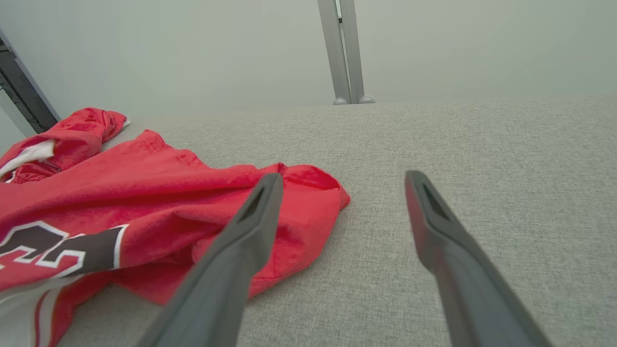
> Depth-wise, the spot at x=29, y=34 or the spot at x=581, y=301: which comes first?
the spot at x=581, y=301
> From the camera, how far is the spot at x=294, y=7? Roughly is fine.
approximately 26 inches
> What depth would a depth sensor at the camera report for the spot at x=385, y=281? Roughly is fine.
approximately 7 inches
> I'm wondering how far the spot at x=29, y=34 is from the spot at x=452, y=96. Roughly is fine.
approximately 47 inches
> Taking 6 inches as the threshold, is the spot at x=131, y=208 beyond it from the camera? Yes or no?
yes
